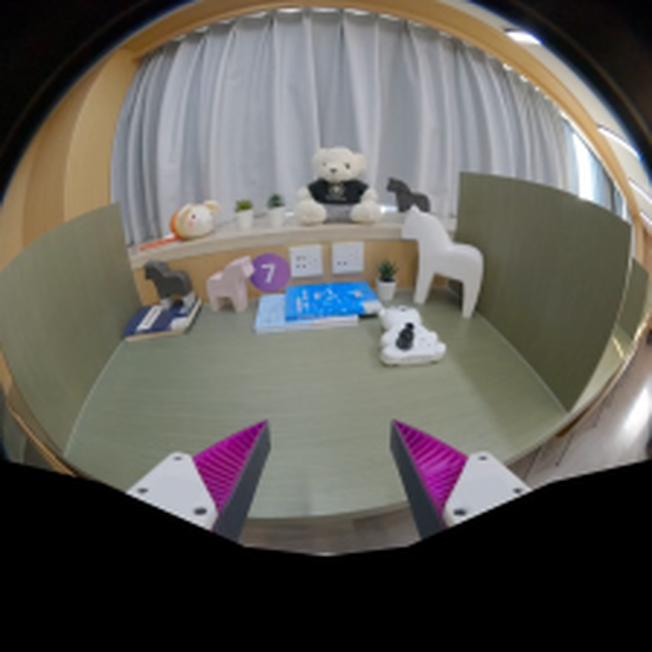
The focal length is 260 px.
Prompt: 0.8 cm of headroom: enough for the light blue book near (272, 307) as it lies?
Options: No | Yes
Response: No

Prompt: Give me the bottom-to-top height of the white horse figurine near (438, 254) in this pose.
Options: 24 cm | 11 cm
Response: 24 cm

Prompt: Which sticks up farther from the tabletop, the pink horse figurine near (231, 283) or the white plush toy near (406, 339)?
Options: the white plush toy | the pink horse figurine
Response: the pink horse figurine

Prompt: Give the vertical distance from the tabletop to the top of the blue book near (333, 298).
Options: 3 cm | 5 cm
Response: 3 cm

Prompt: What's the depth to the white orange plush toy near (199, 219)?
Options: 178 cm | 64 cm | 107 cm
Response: 64 cm

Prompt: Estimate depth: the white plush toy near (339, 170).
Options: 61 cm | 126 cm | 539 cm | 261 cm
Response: 61 cm

